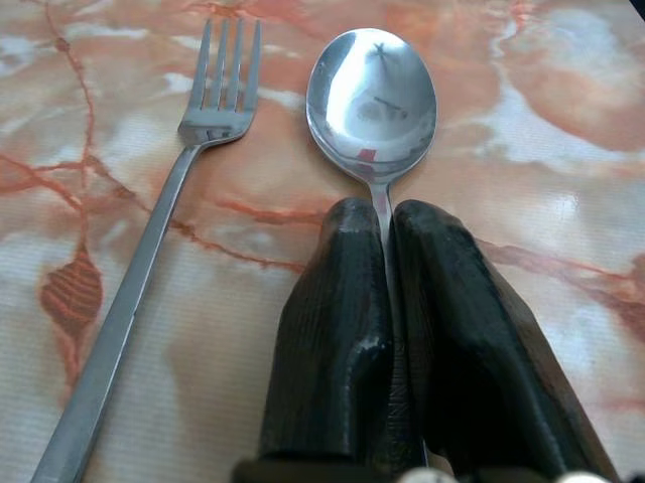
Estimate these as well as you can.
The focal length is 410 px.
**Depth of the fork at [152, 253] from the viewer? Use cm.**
10.1 centimetres

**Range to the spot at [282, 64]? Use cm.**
14.8 centimetres

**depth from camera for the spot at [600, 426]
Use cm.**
8.5 centimetres

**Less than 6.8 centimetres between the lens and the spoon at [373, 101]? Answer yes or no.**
no

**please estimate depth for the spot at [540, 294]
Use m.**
0.103 metres

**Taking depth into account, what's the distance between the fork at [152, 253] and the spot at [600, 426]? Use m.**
0.109 metres

